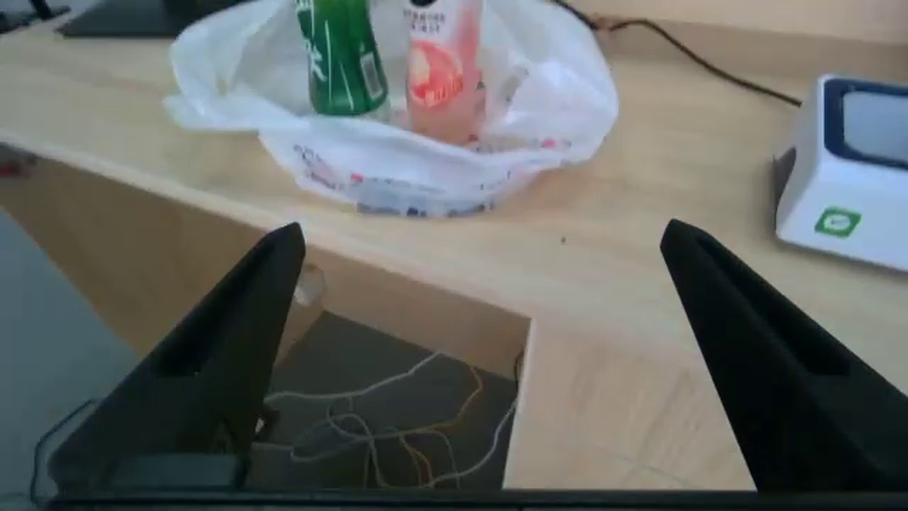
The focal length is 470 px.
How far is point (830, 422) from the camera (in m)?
0.066
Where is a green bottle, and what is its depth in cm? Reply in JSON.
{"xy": [348, 83], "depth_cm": 37.1}
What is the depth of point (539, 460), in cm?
39.4
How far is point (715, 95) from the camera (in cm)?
40.2
